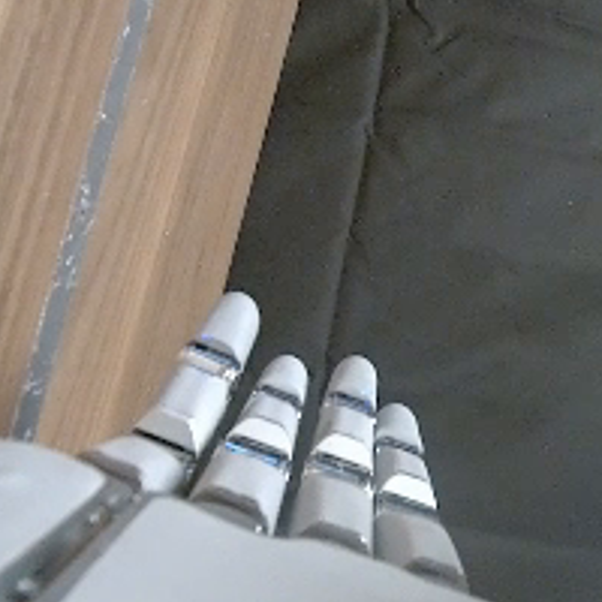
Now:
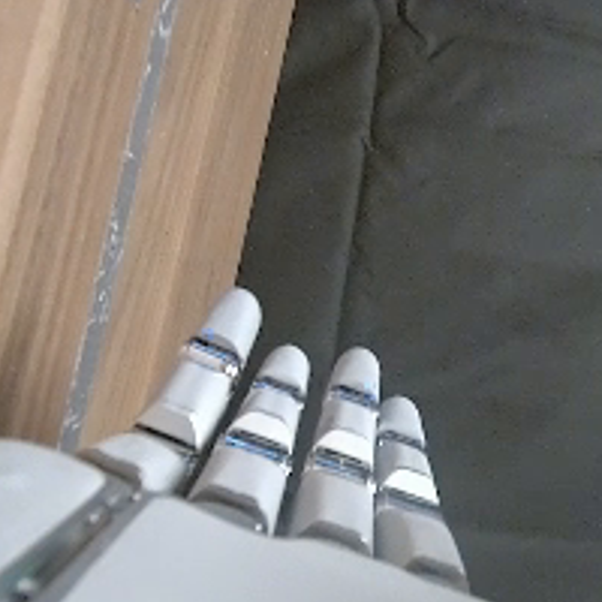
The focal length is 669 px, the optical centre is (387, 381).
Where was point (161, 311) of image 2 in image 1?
[141, 285]
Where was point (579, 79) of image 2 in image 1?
[588, 77]
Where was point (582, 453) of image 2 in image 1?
[577, 457]
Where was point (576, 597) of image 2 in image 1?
[574, 597]
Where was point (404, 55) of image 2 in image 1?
[411, 45]
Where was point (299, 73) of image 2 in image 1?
[304, 59]
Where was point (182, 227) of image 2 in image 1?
[167, 201]
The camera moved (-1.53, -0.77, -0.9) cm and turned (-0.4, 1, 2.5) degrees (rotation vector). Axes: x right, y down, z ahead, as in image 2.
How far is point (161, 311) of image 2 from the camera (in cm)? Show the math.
Match in image 1: (141, 285)
Lens distortion: small, but non-square pixels can throw off triangulation
Depth by eye ~ 34.4 cm
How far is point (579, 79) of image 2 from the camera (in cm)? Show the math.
Match in image 1: (588, 77)
Lens distortion: small, but non-square pixels can throw off triangulation
Depth by eye ~ 56.0 cm
